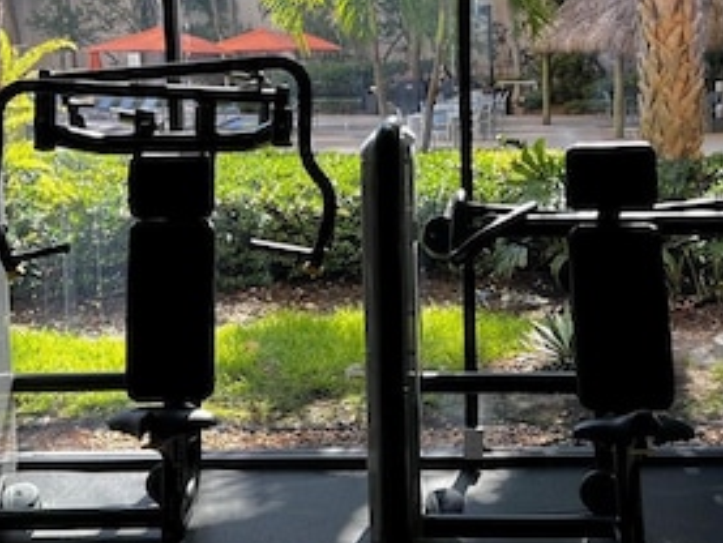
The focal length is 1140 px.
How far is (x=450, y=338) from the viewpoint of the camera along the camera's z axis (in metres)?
5.26

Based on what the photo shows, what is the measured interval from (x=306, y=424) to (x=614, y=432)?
1917 mm

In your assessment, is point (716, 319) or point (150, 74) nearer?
point (150, 74)

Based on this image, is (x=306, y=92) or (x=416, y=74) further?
(x=416, y=74)

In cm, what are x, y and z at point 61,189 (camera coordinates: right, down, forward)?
(-138, -38, 524)

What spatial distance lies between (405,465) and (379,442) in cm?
13

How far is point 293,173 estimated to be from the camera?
5249 millimetres

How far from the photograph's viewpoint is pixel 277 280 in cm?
528

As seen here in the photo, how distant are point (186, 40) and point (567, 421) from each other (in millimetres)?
2469

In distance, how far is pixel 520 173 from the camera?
512 cm

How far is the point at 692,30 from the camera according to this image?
16.3 ft

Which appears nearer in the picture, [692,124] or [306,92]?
[306,92]

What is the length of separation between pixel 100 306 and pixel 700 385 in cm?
279

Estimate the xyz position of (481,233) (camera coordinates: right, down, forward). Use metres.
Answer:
(0.41, -0.13, 3.87)

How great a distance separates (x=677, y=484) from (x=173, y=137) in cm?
257

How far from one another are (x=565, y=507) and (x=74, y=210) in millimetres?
2550

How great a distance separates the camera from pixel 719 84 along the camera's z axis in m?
5.01

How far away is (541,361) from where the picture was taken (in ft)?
17.4

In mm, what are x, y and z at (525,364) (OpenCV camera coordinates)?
(756, 422, 5291)

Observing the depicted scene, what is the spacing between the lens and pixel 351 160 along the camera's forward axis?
17.2 feet

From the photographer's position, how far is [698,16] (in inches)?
196
